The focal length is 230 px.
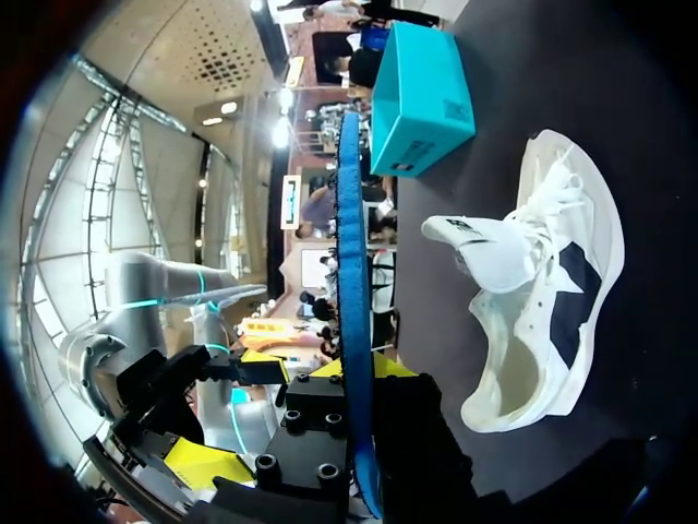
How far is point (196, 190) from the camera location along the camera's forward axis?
446.7cm

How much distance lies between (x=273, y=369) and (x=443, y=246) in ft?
1.45

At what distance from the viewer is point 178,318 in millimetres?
3861

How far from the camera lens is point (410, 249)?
74.8 cm

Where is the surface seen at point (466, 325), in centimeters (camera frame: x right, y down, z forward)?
(18.8, 10.6, 38.7)

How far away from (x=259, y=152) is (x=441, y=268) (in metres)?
6.33

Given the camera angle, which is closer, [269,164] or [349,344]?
[349,344]

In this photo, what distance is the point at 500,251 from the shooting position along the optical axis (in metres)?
0.12

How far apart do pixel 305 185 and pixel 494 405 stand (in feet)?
20.41

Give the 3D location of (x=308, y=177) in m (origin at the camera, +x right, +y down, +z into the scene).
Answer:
(-1.488, -2.399, 5.600)

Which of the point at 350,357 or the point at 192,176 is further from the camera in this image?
the point at 192,176

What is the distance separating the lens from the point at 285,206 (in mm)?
5957

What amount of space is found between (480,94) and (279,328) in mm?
5279

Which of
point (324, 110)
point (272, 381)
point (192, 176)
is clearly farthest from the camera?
point (192, 176)

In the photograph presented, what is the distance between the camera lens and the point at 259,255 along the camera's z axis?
6346 mm

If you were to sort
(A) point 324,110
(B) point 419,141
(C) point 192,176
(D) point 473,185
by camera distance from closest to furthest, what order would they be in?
(D) point 473,185 < (B) point 419,141 < (A) point 324,110 < (C) point 192,176

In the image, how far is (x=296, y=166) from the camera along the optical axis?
5.50 m

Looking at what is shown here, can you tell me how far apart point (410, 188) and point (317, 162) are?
217.21 inches

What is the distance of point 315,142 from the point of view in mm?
5175

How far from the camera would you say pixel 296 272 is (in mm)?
6111

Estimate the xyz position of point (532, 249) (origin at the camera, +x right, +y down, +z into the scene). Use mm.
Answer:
(119, -14, 131)

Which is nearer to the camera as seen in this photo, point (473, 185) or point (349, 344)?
point (349, 344)

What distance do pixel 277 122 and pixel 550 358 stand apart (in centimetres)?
645.8
